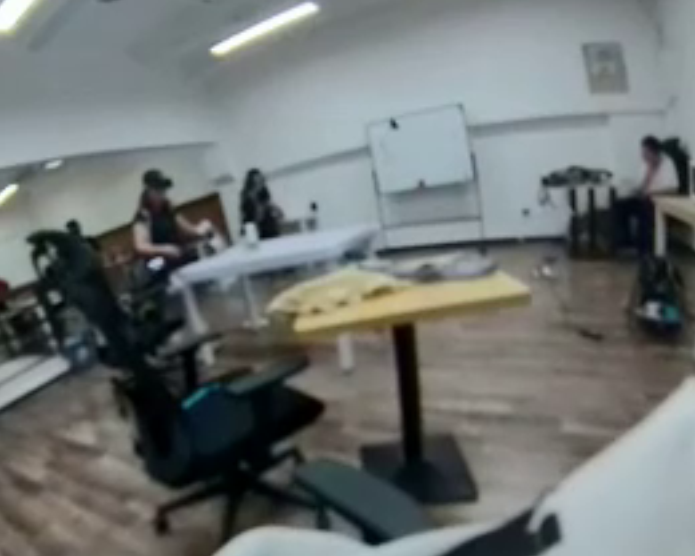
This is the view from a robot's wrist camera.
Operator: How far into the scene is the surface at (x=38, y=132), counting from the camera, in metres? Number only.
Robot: 3.451
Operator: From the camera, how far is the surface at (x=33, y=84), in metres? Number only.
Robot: 3.446
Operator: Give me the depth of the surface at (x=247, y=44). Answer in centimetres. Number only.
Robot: 575.0
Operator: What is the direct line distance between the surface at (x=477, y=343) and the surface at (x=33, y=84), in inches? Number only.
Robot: 187.4
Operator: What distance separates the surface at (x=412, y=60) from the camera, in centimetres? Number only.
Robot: 529.3
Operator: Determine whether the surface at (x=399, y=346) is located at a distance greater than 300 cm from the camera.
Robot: no
